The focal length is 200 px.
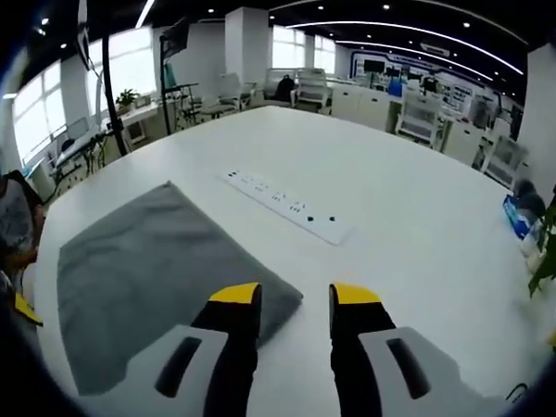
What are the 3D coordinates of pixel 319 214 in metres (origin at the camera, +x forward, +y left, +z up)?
(0.300, -0.064, -0.010)

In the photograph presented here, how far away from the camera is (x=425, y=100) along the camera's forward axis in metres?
1.53

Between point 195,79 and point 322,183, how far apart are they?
4.78 m

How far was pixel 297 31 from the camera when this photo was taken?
411.9cm

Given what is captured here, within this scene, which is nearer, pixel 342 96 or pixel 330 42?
pixel 342 96

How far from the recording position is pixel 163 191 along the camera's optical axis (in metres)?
0.36

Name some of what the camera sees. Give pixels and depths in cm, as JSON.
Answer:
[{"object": "tabletop", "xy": [399, 222], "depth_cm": 27.6}, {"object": "white power strip", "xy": [284, 204], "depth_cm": 32.2}]

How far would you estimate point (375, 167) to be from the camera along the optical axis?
41.7 cm

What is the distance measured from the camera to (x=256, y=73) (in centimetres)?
368.9

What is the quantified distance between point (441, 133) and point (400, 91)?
1.09m

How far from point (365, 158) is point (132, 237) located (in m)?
0.53

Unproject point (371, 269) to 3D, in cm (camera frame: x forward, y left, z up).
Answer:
(21.8, -11.5, -7.8)

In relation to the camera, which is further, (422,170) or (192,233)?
(422,170)

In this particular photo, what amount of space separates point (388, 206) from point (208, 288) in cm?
31.2

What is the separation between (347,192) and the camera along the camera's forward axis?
342 millimetres

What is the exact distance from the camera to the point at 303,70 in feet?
7.42

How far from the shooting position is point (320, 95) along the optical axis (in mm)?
2316

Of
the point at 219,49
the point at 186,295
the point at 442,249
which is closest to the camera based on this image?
the point at 186,295
